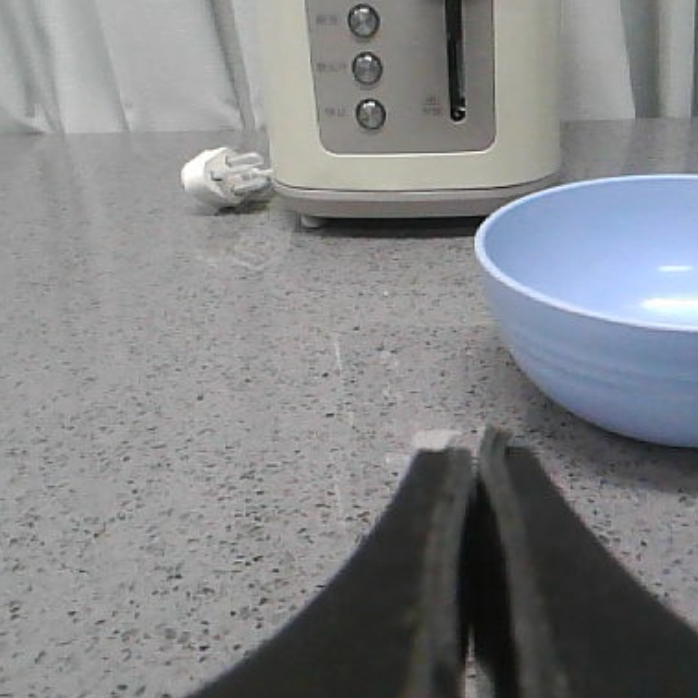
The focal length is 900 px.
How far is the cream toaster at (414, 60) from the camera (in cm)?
42.1
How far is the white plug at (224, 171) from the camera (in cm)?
48.8
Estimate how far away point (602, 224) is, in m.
0.34
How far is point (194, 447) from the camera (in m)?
0.28
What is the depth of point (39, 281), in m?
0.42
